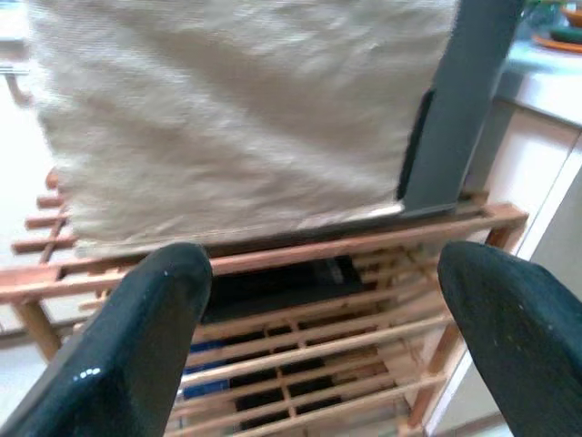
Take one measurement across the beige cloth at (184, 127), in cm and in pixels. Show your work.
Real span ≈ 31.5 cm
Endpoints: (45, 127), (410, 127)
Span in the image = 410 - 45 = 365 px
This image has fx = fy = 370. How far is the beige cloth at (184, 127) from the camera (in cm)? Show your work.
Depth = focal length × real span / span in the image = 370 × 31.5 / 365 = 31.9 cm
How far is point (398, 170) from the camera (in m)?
0.39
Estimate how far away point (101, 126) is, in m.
0.28
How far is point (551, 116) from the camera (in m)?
0.44
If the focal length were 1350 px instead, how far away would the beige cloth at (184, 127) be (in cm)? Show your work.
Depth = focal length × real span / span in the image = 1350 × 31.5 / 365 = 116.5 cm
